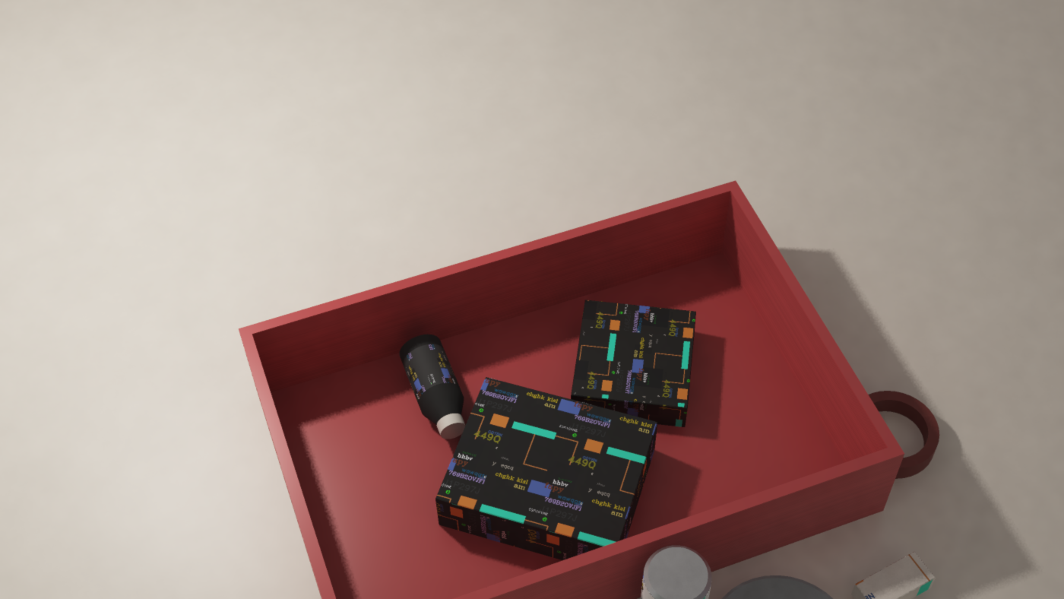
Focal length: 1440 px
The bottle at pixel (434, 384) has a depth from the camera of 1.6 m.
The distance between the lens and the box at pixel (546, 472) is 1.5 m.
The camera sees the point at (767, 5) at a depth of 2.1 m.
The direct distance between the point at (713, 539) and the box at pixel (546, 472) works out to 0.2 m.
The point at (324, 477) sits 1.6 m from the camera.
